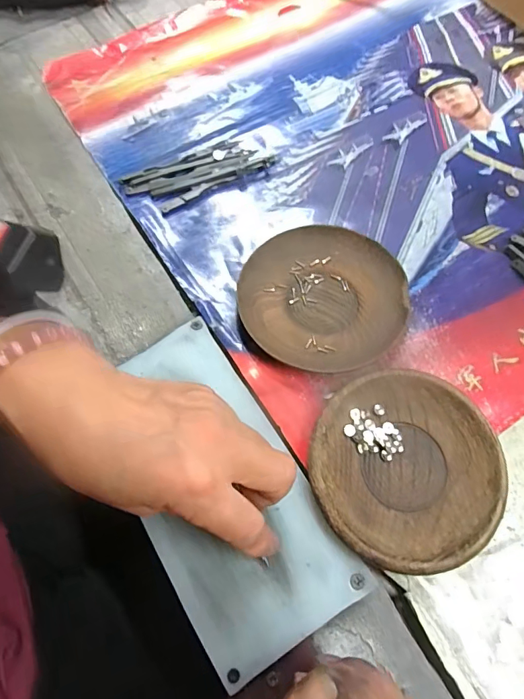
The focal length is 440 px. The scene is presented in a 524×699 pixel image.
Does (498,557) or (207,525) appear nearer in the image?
(207,525)

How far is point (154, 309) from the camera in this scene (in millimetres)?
327

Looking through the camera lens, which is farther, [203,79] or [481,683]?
[203,79]

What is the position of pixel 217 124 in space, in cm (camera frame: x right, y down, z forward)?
(-3.8, -19.9, 40.9)

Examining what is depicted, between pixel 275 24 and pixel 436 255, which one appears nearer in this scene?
pixel 436 255

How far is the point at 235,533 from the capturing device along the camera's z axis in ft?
0.67

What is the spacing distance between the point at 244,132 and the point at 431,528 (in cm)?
34.7

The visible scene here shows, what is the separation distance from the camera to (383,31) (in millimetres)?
449

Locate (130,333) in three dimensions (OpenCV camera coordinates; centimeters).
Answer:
(-9.2, -1.0, 32.1)

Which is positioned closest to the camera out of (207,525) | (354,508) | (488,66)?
(207,525)

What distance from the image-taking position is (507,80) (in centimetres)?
40.7

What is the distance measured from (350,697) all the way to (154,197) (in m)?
0.35

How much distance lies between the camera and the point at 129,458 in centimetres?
19.3

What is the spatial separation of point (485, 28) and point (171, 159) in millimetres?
336

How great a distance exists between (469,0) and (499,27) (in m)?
0.05

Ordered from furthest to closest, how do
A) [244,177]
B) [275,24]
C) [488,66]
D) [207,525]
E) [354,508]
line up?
[275,24]
[488,66]
[244,177]
[354,508]
[207,525]

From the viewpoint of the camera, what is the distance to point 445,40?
1.430 ft

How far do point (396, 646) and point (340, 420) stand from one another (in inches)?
4.92

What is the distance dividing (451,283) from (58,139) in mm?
361

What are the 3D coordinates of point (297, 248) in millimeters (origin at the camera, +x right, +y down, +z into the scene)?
(27, -73, 330)

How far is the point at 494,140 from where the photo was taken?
1.239ft

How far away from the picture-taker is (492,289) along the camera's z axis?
1.039 ft

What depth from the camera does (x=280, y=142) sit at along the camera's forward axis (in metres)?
0.39
